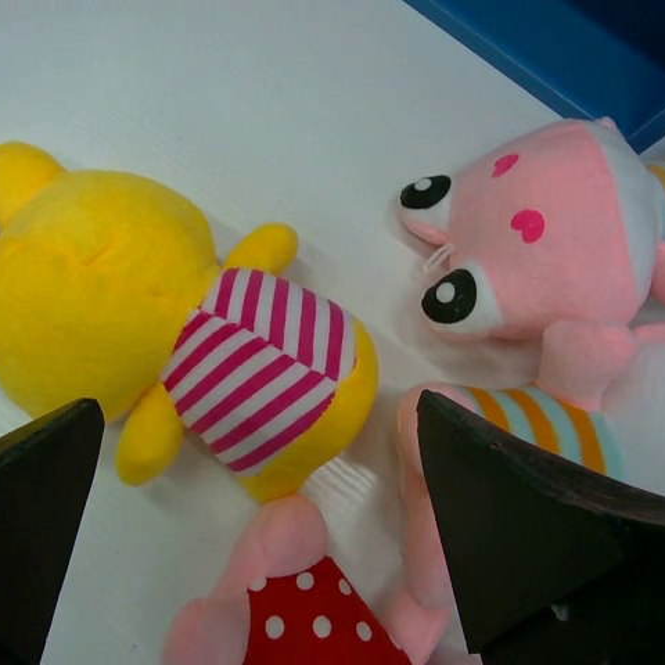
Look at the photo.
Q: If x increases rightward in the image, is the image x of the yellow bear at pixel [100, 297] minus the image x of the striped pig at pixel [559, 227] negative or positive?
A: negative
Q: If the yellow bear at pixel [100, 297] started tipping sideways toward the striped pig at pixel [559, 227], which side of the yellow bear at pixel [100, 297], left or right as the camera sees it, would need a brace?
A: right
